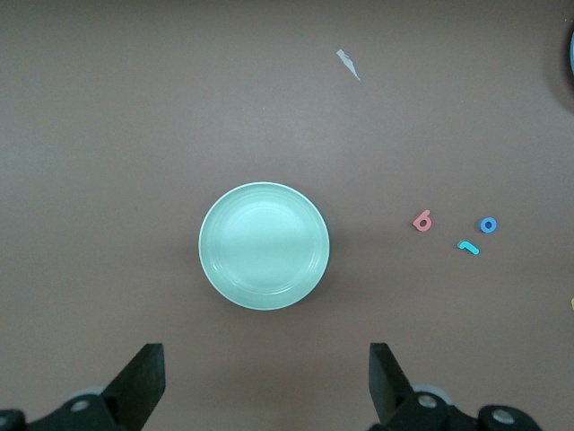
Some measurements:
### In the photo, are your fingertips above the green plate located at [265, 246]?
no

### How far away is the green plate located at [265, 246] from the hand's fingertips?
387 millimetres

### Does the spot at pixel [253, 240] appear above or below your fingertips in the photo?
above

